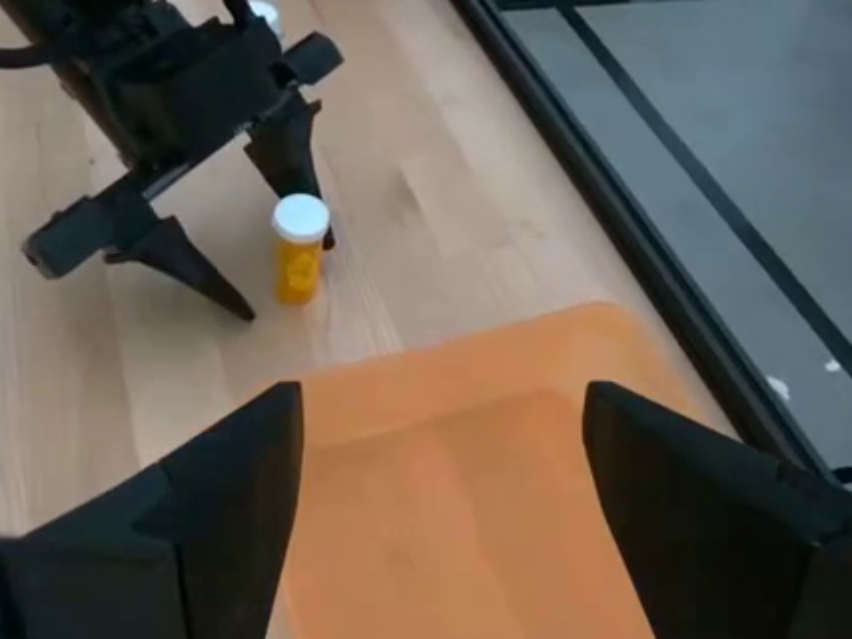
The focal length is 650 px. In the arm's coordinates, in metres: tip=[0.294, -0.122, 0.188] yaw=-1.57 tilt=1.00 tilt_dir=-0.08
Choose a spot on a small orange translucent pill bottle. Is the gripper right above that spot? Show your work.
Small orange translucent pill bottle: pixel (300, 220)
Spot straight below the gripper: (345, 620)
Offset right in the picture ~ -0.032 m
Offset up in the picture ~ 0.160 m
Picture right, in the arm's axes = (cos(yaw), sin(yaw)) = (cos(-1.57), sin(-1.57)) = (0.001, -1.000)
Picture up, in the arm's axes = (-sin(yaw), cos(yaw)) = (1.000, 0.001)
Move = offset right * picture right + offset up * picture up = -0.032 * (0.001, -1.000) + 0.160 * (1.000, 0.001) = (0.160, 0.032) m
Target = tip + move = (0.294, -0.122) + (0.160, 0.032) = (0.454, -0.090) m
Length of the move = sqrt(0.160**2 + 0.032**2) = 0.163 m
Lined up (within 0.02 m)? 0.163 >= 0.02, so no
